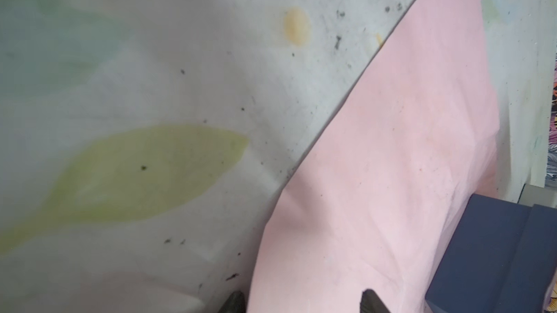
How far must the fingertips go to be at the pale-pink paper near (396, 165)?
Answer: My estimate: 9.7 centimeters.
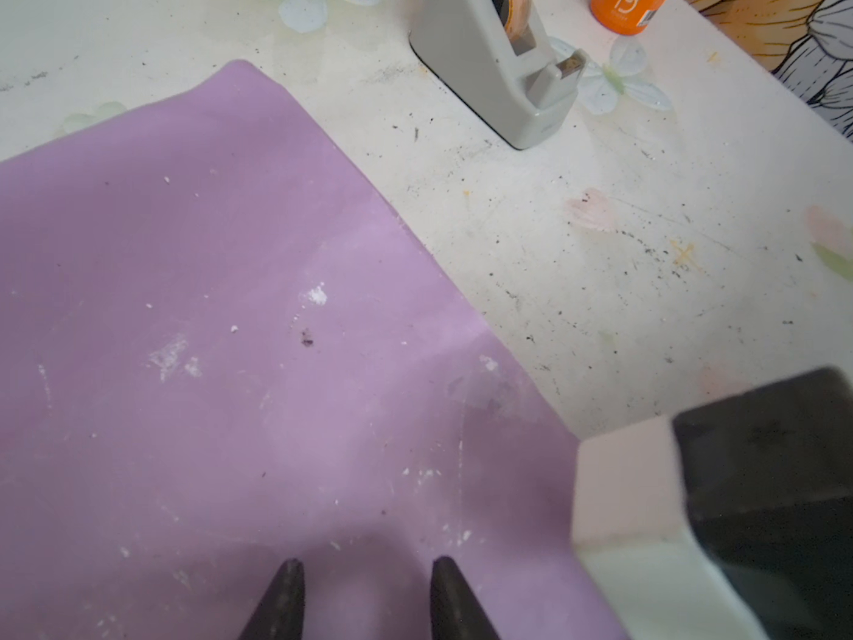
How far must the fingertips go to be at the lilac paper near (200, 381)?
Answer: My estimate: 6.4 centimeters.
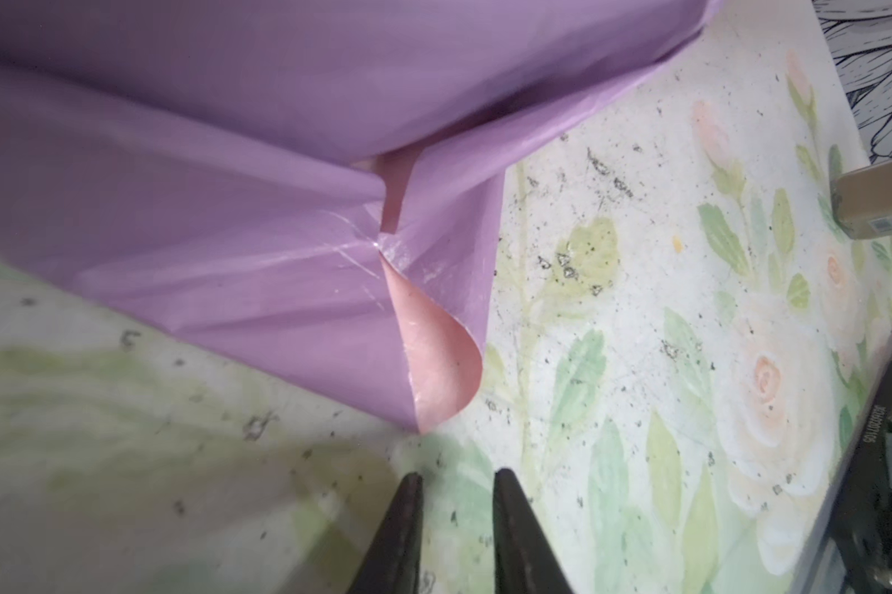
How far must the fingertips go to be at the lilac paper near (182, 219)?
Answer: My estimate: 8.9 centimeters.
